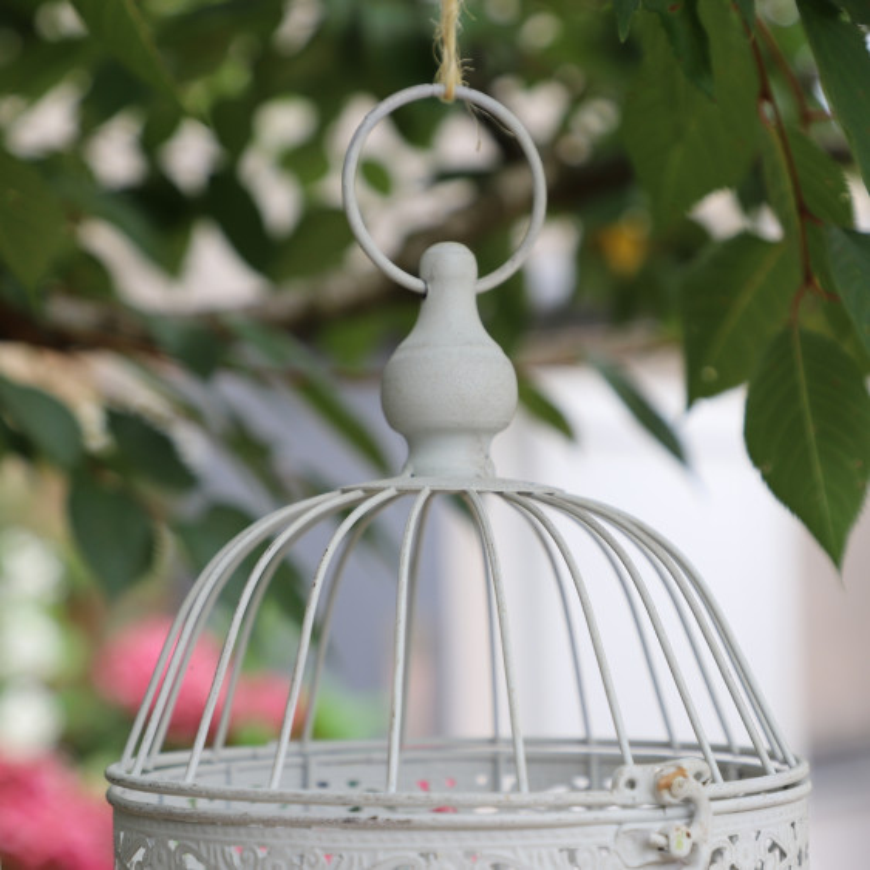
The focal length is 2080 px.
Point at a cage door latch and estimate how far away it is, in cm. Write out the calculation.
Position in the image: (665, 795)
Endpoints: (663, 764), (671, 866)
Size in pixels = sqrt((671 - 663)^2 + (866 - 764)^2) = 102 px
Actual size: about 2.3 cm
Depth = focal length * actual size / size in pixels = 2080 * 2.3 / 102 = 46.9 cm
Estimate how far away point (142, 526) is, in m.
0.76
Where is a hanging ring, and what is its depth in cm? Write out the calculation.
Position in the image: (498, 116)
Endpoints: (345, 161), (546, 207)
Size in pixels = sqrt((546 - 345)^2 + (207 - 161)^2) = 206 px
Actual size: about 5.2 cm
Depth = focal length * actual size / size in pixels = 2080 * 5.2 / 206 = 52.5 cm
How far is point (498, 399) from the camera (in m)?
0.53
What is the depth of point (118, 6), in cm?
55.8
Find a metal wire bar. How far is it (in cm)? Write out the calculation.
Position in the image: (402, 640)
Endpoints: (390, 791), (421, 492)
Size in pixels = sqrt((421 - 390)^2 + (791 - 492)^2) = 301 px
Actual size: about 7.0 cm
Depth = focal length * actual size / size in pixels = 2080 * 7.0 / 301 = 48.4 cm
